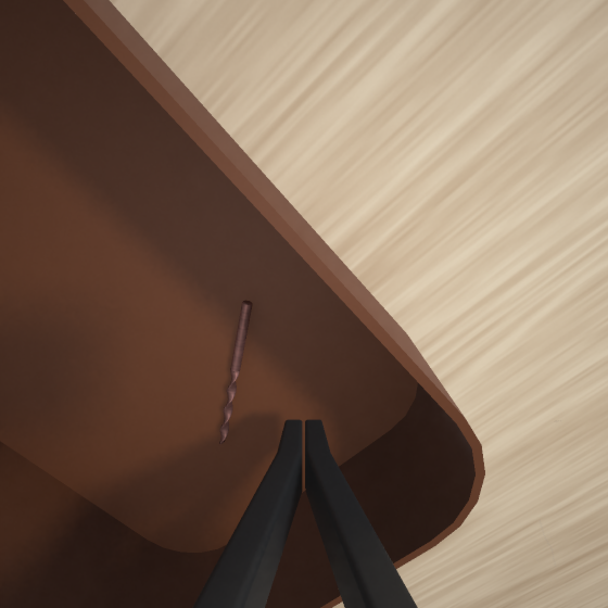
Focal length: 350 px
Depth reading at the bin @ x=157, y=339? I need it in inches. 5.6 inches
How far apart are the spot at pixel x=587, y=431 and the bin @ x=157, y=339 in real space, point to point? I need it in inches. 7.8 inches
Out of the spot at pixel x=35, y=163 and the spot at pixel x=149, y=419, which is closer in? The spot at pixel x=35, y=163
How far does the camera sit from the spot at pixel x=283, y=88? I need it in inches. 4.6 inches
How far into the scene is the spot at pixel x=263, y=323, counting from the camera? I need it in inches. 5.6 inches
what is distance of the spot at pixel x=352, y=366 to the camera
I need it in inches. 5.8 inches
